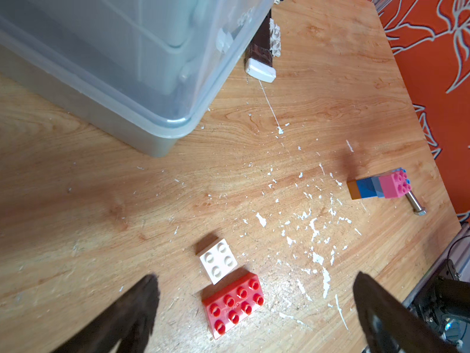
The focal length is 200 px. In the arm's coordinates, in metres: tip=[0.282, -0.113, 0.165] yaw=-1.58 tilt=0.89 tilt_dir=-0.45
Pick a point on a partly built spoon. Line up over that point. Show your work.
Partly built spoon: at (378, 186)
Where the gripper would land: (191, 258)
Gap right in the image ≈ 0.261 m
Gap up in the image ≈ 0.090 m
Image right, in the arm's axes = (cos(yaw), sin(yaw)) = (cos(-1.58), sin(-1.58)) = (-0.009, -1.000)
Image up, in the arm's axes = (-sin(yaw), cos(yaw)) = (1.000, -0.009)
Move = gap right × image right + gap up × image up = 0.261 × (-0.009, -1.000) + 0.090 × (1.000, -0.009) = (0.088, -0.262) m
New position = tip + move = (0.282, -0.113) + (0.088, -0.262) = (0.370, -0.375) m
Distance to move = √(0.088² + (-0.262)²) = 0.276 m
Already lined up (within 0.02 m)? 0.276 ≥ 0.02, so no
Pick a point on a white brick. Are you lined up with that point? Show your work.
White brick: at (218, 260)
Where the gripper would land: (191, 258)
Gap right in the image ≈ 0.025 m
Gap up in the image ≈ -0.001 m
Image right, in the arm's axes = (cos(yaw), sin(yaw)) = (cos(-1.58), sin(-1.58)) = (-0.009, -1.000)
Image up, in the arm's axes = (-sin(yaw), cos(yaw)) = (1.000, -0.009)
Move = gap right × image right + gap up × image up = 0.025 × (-0.009, -1.000) + (-0.001) × (1.000, -0.009) = (-0.001, -0.025) m
New position = tip + move = (0.282, -0.113) + (-0.001, -0.025) = (0.281, -0.138) m
Distance to move = √((-0.001)² + (-0.025)²) = 0.025 m
Lined up (within 0.02 m)? 0.025 ≥ 0.02, so no
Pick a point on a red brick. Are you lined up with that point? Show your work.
Red brick: at (233, 305)
Where the gripper would land: (191, 258)
Gap right in the image ≈ 0.044 m
Gap up in the image ≈ -0.044 m
Image right, in the arm's axes = (cos(yaw), sin(yaw)) = (cos(-1.58), sin(-1.58)) = (-0.009, -1.000)
Image up, in the arm's axes = (-sin(yaw), cos(yaw)) = (1.000, -0.009)
Move = gap right × image right + gap up × image up = 0.044 × (-0.009, -1.000) + (-0.044) × (1.000, -0.009) = (-0.044, -0.044) m
New position = tip + move = (0.282, -0.113) + (-0.044, -0.044) = (0.238, -0.157) m
Distance to move = √((-0.044)² + (-0.044)²) = 0.062 m
Lined up (within 0.02 m)? 0.062 ≥ 0.02, so no
